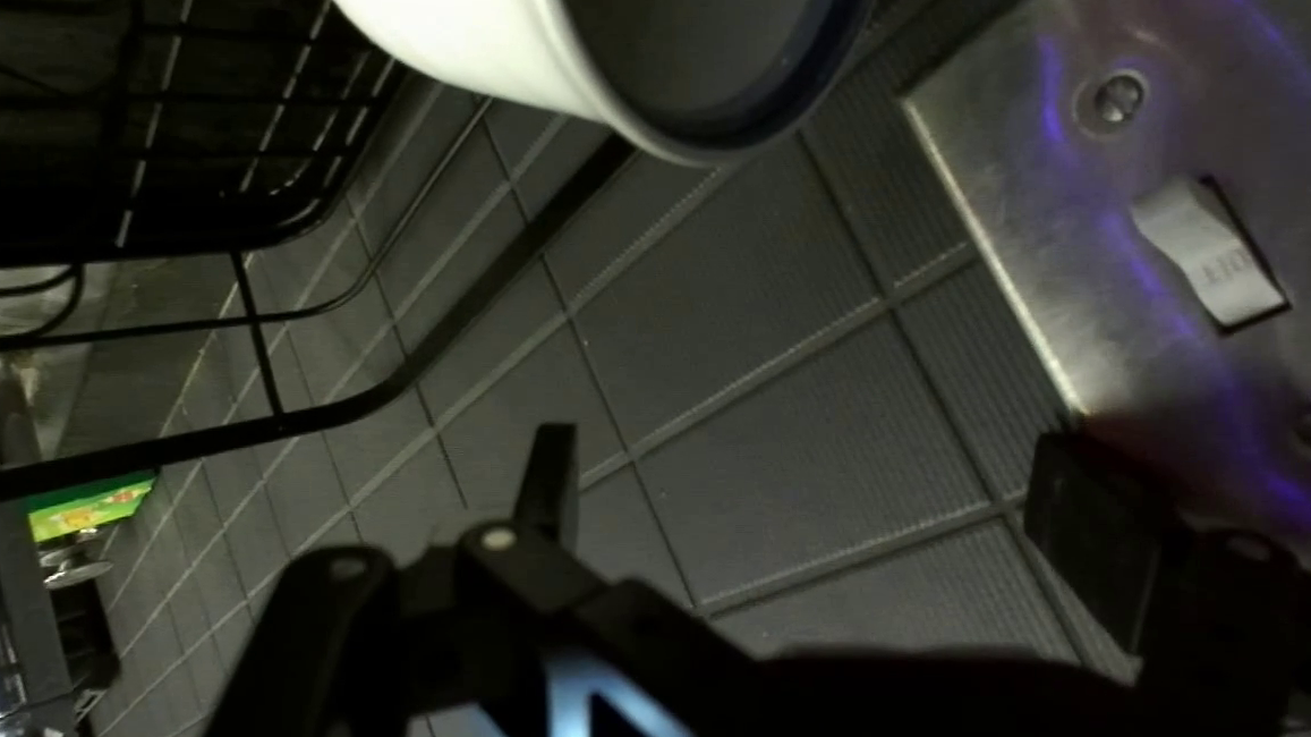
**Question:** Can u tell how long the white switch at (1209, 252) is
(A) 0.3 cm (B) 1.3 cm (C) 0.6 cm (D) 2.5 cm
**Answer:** D

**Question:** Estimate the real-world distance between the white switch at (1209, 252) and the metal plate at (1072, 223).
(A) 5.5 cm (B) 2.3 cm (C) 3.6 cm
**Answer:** B

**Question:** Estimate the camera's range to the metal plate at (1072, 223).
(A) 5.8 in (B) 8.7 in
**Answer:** A

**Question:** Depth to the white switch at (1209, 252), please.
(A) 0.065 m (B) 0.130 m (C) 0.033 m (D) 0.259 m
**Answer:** B

